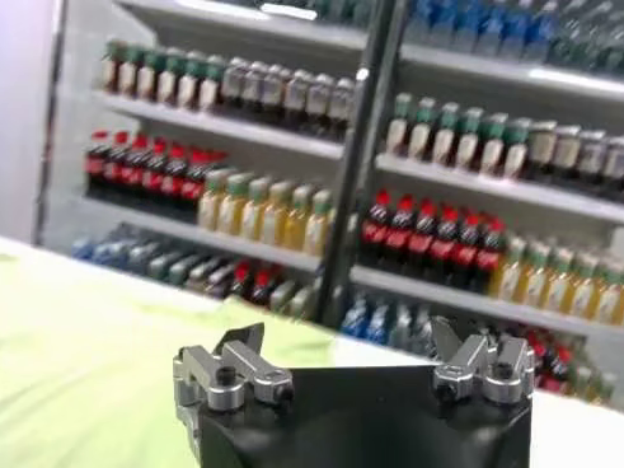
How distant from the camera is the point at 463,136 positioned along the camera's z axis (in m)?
0.899

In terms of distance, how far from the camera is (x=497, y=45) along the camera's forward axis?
901 mm

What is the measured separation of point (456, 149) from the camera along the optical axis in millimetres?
919

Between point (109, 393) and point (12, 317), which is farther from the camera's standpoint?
point (12, 317)

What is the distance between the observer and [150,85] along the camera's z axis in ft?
3.398

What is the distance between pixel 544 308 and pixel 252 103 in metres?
0.817

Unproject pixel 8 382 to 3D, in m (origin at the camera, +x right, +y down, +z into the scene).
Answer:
(-0.227, 0.111, 0.327)

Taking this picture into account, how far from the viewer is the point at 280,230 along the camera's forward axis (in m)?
0.977

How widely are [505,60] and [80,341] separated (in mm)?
948

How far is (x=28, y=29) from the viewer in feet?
5.671

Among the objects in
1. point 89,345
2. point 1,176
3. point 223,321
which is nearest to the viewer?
point 89,345

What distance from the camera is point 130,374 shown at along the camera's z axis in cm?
35.4

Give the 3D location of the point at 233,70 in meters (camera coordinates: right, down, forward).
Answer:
(-0.185, -0.385, 1.010)

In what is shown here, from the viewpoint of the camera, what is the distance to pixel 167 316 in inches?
17.62

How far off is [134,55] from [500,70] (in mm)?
839

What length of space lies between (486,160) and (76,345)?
82.0 cm

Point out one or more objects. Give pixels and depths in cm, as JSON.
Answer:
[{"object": "shirt", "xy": [45, 345], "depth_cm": 37.4}]

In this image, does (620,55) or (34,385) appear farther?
(620,55)
